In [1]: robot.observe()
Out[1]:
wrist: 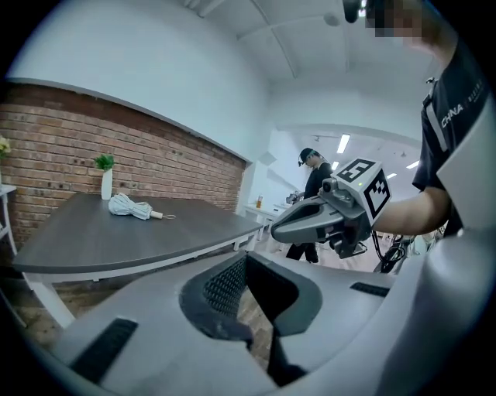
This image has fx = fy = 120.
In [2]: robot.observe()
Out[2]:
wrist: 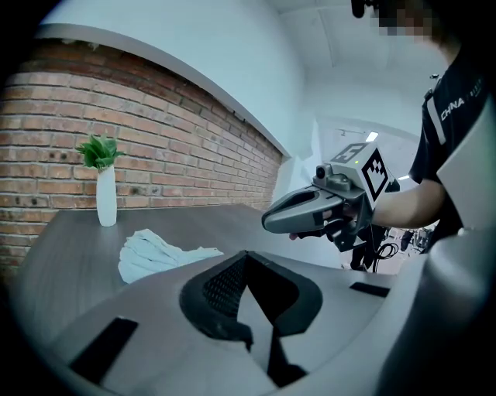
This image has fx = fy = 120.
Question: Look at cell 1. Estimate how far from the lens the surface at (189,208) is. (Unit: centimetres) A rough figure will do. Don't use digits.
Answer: Eighty-eight centimetres.

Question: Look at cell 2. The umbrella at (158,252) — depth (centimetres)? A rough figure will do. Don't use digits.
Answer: Eighteen centimetres.

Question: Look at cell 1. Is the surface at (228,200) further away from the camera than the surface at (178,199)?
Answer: Yes.

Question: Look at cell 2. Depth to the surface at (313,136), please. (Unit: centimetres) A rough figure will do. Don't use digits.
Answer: One hundred forty centimetres.

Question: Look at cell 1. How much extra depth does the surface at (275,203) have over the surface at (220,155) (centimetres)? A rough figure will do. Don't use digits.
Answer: One hundred forty-five centimetres.

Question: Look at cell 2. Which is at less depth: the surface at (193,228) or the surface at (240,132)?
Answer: The surface at (193,228).

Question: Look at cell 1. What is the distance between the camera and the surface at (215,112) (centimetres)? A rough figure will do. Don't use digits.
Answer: One hundred seven centimetres.

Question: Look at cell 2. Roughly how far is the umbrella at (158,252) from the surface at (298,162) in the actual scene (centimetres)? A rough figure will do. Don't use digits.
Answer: One hundred eighty centimetres.

